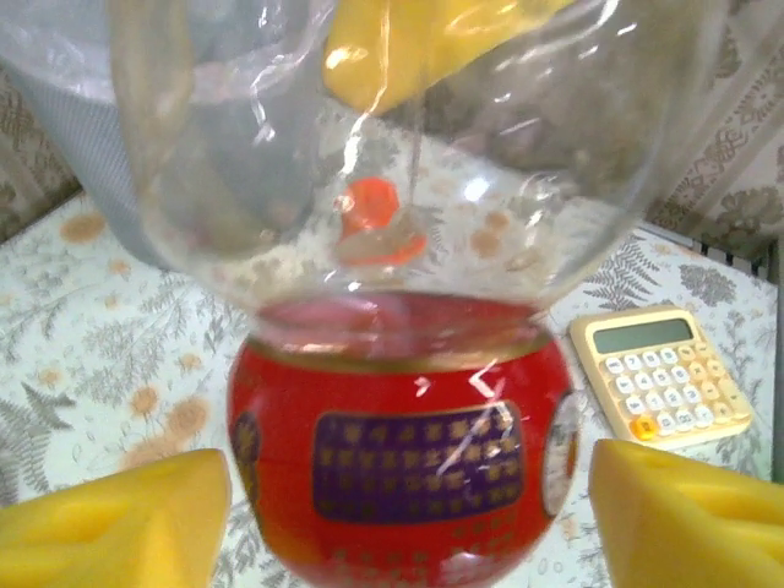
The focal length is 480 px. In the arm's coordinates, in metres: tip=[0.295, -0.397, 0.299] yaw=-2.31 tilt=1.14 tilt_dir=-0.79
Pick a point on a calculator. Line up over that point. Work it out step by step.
Calculator: pixel (668, 395)
Going straight down, the gripper lands at: (405, 469)
Offset right in the picture ~ 0.250 m
Offset up in the picture ~ 0.152 m
Picture right, in the arm's axes = (cos(yaw), sin(yaw)) = (cos(-2.31), sin(-2.31)) = (-0.674, -0.739)
Picture up, in the arm's axes = (-sin(yaw), cos(yaw)) = (0.739, -0.674)
Move = offset right * picture right + offset up * picture up = 0.250 * (-0.674, -0.739) + 0.152 * (0.739, -0.674) = (-0.056, -0.287) m
Goal = tip + move = (0.295, -0.397) + (-0.056, -0.287) = (0.239, -0.684) m
Length of the move = sqrt((-0.056)**2 + (-0.287)**2) = 0.292 m
Lined up before the move (within 0.02 m)? 0.292 >= 0.02, so no
